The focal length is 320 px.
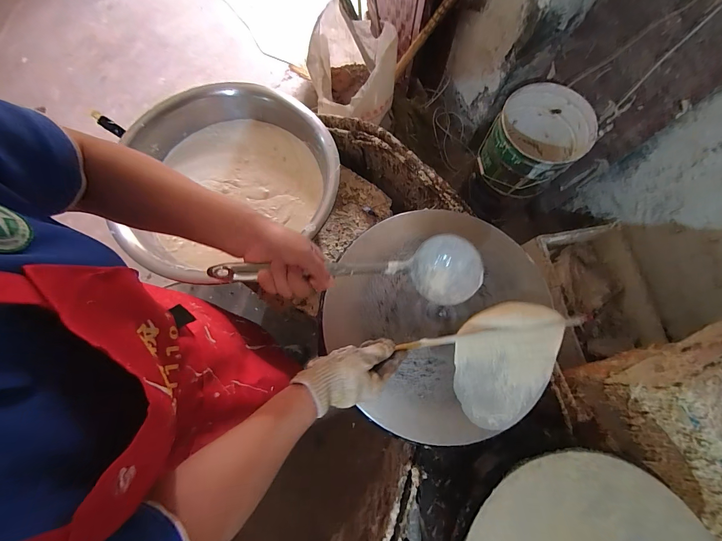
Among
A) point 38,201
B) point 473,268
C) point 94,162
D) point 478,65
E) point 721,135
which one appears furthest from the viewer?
point 478,65

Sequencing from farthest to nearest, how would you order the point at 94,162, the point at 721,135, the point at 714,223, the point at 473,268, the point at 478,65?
the point at 478,65 > the point at 714,223 > the point at 721,135 > the point at 473,268 > the point at 94,162

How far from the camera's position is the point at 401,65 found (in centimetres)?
153.5

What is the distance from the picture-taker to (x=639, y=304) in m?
1.257

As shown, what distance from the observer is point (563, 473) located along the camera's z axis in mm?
466

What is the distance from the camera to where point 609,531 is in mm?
441

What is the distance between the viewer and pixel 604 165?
1190 millimetres

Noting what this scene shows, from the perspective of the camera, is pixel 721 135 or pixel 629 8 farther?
pixel 629 8

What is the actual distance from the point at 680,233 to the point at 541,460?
1.105 metres

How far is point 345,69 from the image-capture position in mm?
1239

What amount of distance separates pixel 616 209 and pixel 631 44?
0.594 m

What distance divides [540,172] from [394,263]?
34.53 inches

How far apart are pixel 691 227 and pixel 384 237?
3.754 feet

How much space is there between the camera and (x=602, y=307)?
4.238ft

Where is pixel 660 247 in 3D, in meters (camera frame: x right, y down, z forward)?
(1.106, -0.084, 1.165)

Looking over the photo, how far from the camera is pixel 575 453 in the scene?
483 mm

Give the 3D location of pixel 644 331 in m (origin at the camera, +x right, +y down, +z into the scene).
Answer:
(1.111, 0.239, 1.236)

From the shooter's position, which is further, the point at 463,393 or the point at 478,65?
the point at 478,65

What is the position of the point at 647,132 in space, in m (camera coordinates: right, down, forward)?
(0.926, -0.448, 1.021)

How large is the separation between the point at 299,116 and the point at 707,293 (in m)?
1.414

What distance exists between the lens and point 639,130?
40.85 inches

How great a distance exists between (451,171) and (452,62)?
0.490m

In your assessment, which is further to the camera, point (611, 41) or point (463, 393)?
point (611, 41)
